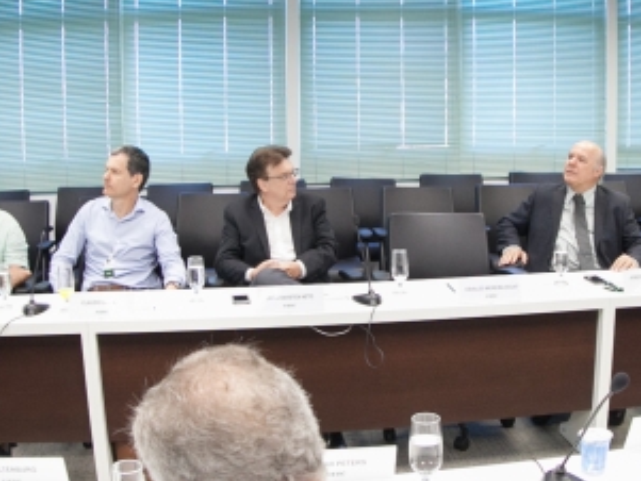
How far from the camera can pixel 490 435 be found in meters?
3.73

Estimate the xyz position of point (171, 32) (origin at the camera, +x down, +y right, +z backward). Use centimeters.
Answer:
(-175, -125, -756)

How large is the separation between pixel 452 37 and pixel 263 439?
23.1 ft

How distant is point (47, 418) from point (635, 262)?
271 centimetres

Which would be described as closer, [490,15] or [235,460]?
[235,460]

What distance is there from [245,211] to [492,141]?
419 cm

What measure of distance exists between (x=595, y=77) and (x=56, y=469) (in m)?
7.12

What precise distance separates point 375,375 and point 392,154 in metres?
4.59

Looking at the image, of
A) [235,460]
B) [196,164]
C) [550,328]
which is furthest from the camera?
[196,164]

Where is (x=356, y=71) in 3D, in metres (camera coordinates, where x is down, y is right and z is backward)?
(-1.46, 0.35, -7.56)

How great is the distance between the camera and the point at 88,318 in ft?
10.1

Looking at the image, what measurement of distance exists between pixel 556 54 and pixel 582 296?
5099 mm

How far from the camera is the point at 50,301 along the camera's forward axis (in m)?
3.41

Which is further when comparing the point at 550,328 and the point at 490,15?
the point at 490,15

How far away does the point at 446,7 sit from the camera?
25.0 feet

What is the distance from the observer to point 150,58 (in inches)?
298

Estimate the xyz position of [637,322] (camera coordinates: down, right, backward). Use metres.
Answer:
(0.34, 1.31, -3.34)

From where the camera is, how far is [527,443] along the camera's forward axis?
3590mm

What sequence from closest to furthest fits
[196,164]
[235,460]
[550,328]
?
1. [235,460]
2. [550,328]
3. [196,164]

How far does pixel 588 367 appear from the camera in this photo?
331 centimetres

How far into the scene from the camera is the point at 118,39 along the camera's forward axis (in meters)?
7.58

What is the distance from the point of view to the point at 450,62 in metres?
7.64
